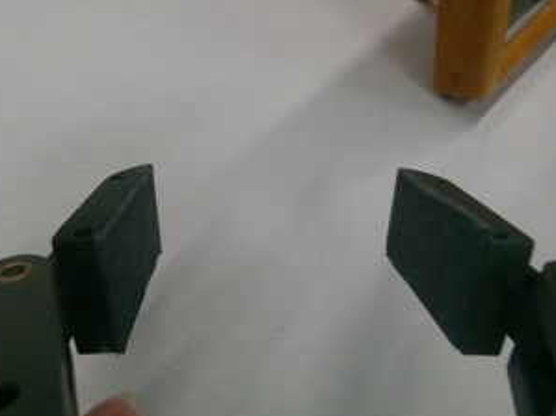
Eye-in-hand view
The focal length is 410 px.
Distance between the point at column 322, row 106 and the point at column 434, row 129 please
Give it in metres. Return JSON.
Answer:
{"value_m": 0.046}
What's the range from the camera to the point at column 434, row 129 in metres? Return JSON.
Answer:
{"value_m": 0.167}
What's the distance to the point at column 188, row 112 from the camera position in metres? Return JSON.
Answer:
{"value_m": 0.153}
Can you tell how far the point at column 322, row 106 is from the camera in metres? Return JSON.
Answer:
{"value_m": 0.165}
